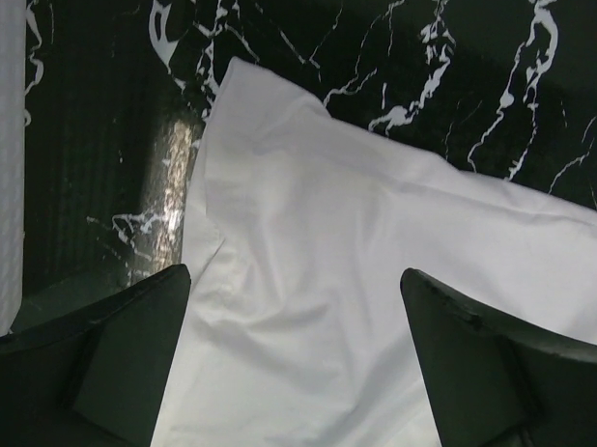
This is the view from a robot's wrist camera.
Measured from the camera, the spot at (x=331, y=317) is 9.0 in away.
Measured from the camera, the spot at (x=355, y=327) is 9.1 in away.
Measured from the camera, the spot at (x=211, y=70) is 6.9 in away.
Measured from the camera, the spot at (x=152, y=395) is 4.5 in away.
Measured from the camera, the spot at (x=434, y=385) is 4.6 in away.
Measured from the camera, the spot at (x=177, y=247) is 8.2 in away.
